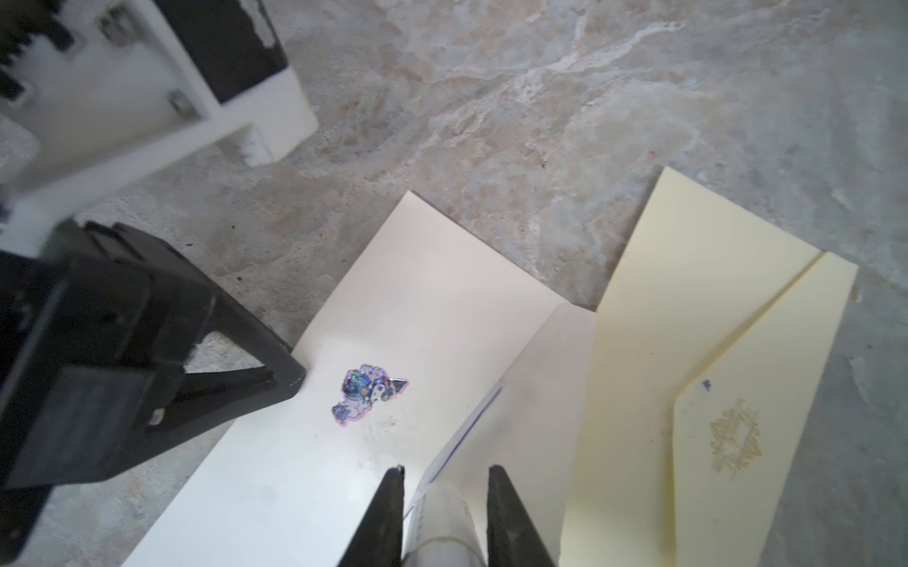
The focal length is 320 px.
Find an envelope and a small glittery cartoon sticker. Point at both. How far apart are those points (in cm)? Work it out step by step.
Envelope: pixel (723, 304), depth ~ 17.0 cm
Small glittery cartoon sticker: pixel (367, 386), depth ~ 16.9 cm
Difference across the image ~ 19.5 cm
Depth difference = 17.0 - 16.9 = 0.1 cm
Distance = sqrt(difference across the image**2 + depth difference**2) = sqrt(19.5**2 + 0.1**2) = 19.5 cm
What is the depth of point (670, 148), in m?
0.190
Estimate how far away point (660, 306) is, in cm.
17.0
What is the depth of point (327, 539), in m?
0.156
